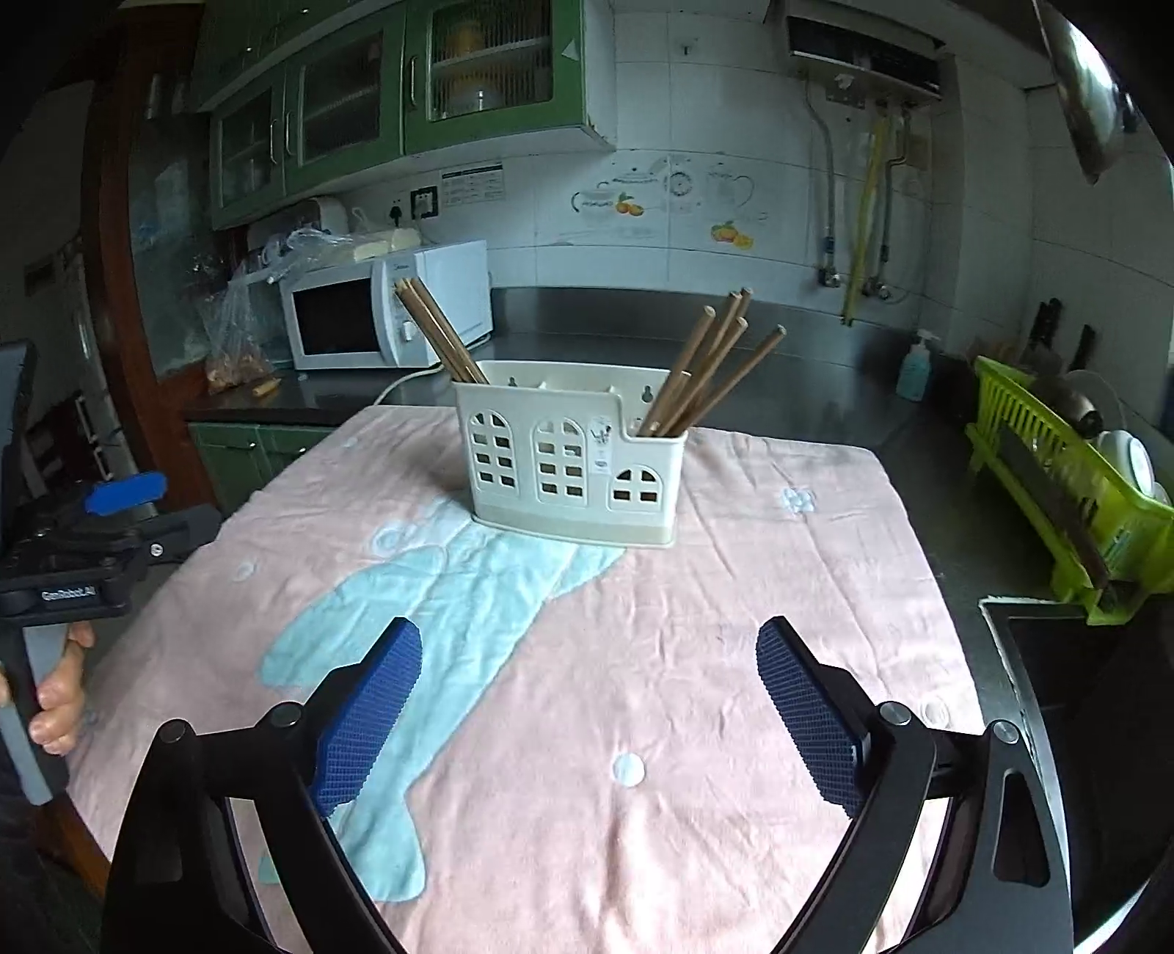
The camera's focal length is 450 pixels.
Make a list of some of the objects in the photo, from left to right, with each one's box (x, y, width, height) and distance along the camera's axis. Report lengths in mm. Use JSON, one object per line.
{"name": "pink cloth", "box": [71, 407, 911, 547], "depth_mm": 227}
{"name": "green kitchen cabinet", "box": [189, 423, 83, 92], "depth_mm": 906}
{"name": "clear plastic bag", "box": [200, 266, 73, 127], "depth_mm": 897}
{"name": "green kitchen cabinet", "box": [260, 426, 72, 51], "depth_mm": 834}
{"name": "clear plastic bag", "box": [266, 227, 88, 56], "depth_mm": 766}
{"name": "white microwave", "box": [280, 241, 212, 129], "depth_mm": 824}
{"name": "wooden chopstick", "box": [395, 279, 80, 104], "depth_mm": 301}
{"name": "wooden chopstick", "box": [660, 316, 87, 120], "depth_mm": 284}
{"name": "soap dispenser bottle", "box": [896, 329, 41, 72], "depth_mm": 760}

